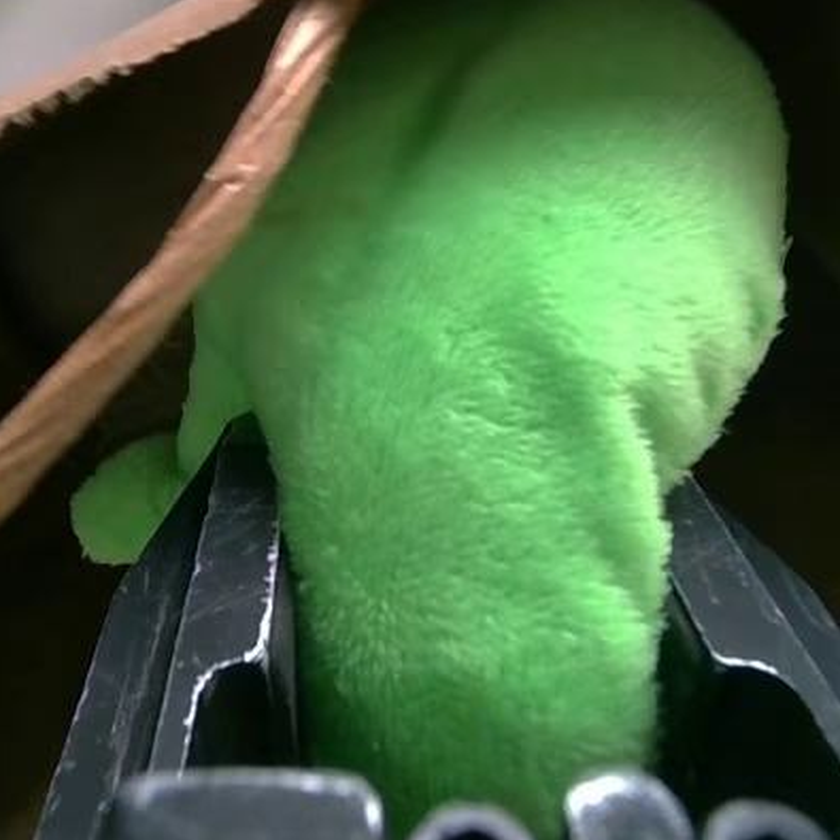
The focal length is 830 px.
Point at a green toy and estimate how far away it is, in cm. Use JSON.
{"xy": [507, 313], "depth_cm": 6.2}
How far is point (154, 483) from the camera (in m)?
0.110
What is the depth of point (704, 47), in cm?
7.4
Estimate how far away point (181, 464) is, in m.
0.102
